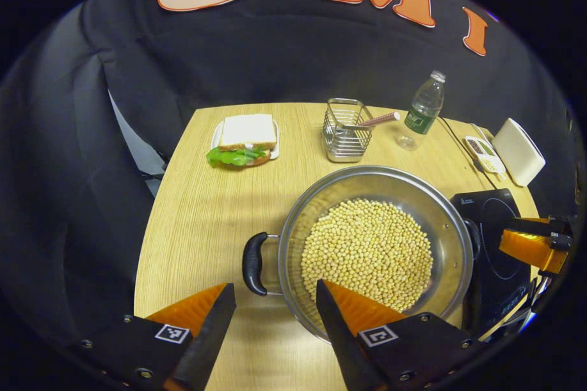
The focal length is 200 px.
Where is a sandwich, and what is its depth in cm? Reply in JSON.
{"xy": [248, 140], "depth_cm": 33.0}
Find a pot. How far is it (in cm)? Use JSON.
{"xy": [361, 182], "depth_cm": 27.1}
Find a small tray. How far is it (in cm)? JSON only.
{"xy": [273, 151], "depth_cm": 36.1}
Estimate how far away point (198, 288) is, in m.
0.229
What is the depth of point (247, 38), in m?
0.355
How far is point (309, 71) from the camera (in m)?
0.433
